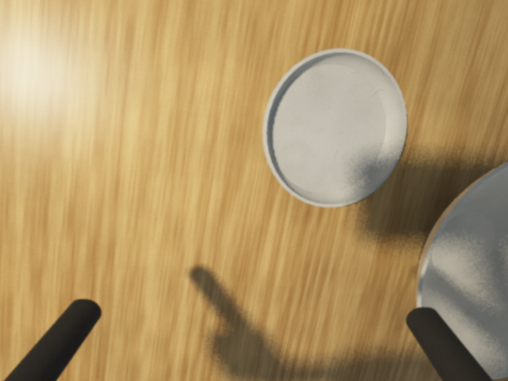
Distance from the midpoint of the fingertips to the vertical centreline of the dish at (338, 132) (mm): 85
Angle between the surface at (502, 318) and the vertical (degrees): 47
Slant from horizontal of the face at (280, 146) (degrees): 0
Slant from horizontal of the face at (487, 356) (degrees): 50
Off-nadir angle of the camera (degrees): 18
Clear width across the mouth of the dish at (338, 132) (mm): 82
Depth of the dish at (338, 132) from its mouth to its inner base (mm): 10
